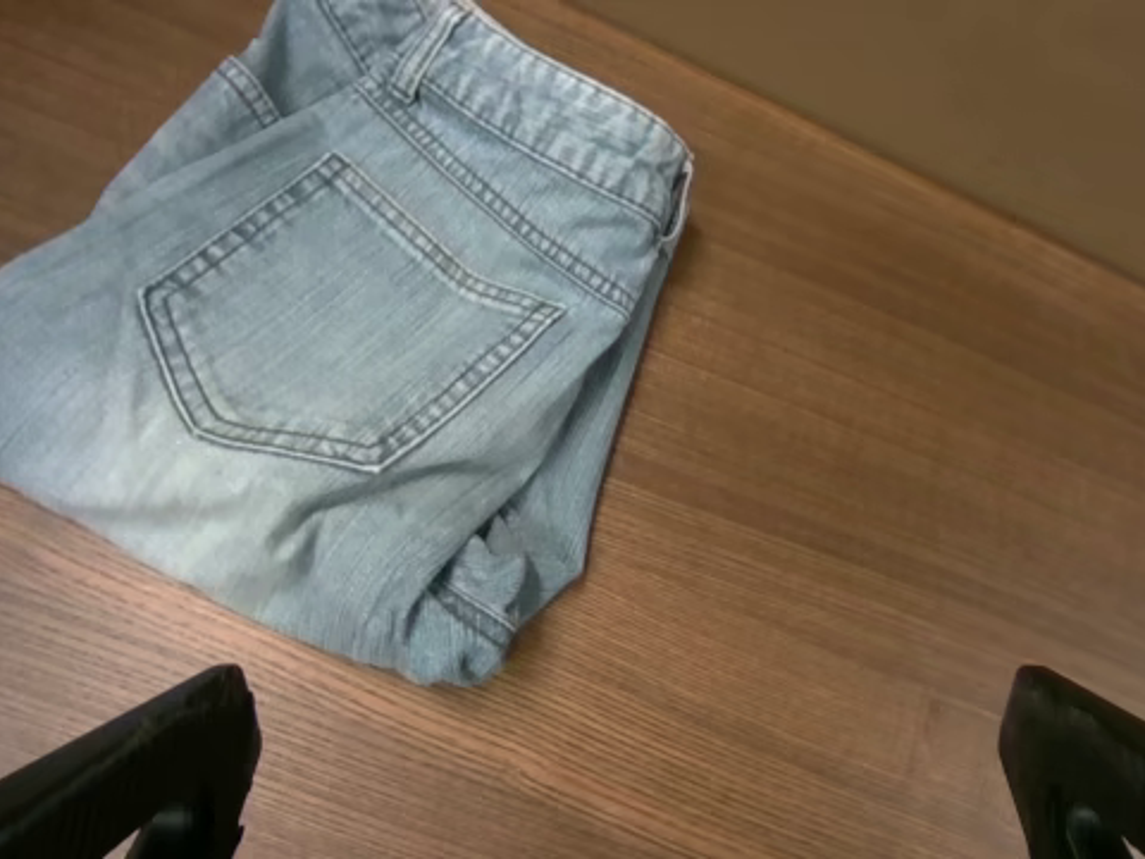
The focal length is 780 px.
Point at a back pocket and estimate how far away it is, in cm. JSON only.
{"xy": [330, 332], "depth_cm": 30.5}
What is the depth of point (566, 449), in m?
0.336
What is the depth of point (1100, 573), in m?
0.386
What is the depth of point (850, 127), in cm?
43.8
